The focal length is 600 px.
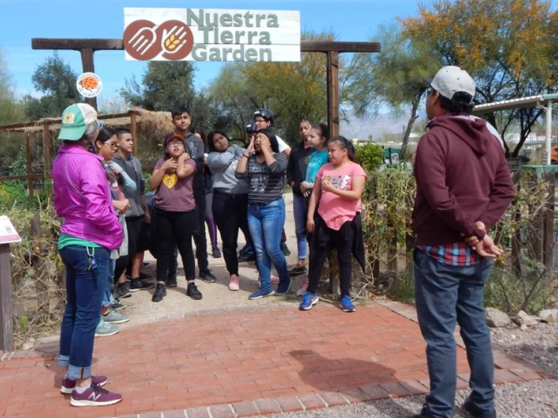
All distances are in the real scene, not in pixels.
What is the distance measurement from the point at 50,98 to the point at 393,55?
16448 millimetres

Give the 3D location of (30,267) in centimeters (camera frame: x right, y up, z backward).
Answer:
(-220, -51, -531)

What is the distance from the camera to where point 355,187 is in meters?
5.65

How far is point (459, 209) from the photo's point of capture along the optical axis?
3.18 m

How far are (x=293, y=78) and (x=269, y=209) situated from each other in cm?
2539

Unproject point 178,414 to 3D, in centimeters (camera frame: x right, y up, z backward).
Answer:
(-61, -125, -365)

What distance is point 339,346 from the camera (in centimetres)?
485

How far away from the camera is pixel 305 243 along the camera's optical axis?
749 cm

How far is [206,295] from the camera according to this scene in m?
6.61

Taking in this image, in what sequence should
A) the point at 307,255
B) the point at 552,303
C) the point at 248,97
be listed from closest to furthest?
the point at 552,303 < the point at 307,255 < the point at 248,97

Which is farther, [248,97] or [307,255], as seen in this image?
[248,97]

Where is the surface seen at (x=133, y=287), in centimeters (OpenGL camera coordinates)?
(-169, -91, -698)

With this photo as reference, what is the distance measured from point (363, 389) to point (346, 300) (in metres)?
1.89

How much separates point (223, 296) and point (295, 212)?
53.6 inches

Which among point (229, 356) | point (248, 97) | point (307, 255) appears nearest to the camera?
point (229, 356)

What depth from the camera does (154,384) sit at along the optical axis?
418cm

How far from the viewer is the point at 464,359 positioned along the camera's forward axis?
14.7 ft

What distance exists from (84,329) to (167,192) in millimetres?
2640

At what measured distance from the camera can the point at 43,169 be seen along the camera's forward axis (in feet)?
50.2

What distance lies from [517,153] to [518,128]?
4.99m

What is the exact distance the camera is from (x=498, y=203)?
11.2ft

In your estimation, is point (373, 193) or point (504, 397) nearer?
point (504, 397)

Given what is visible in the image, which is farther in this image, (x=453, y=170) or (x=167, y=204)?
(x=167, y=204)
